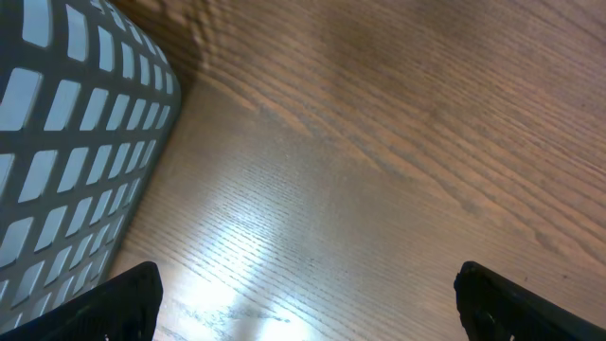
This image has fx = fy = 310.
In the direction the gripper is pointing, how far off is the grey basket at (91, 91)? A rough figure will do. Write numbers in words. Answer: eighty-four millimetres
Lining up with the grey basket at (91, 91) — what's the left/right and up/down move for the gripper? A rough figure will do. Write numbers in words. Answer: left by one hundred seven millimetres; up by forty-one millimetres
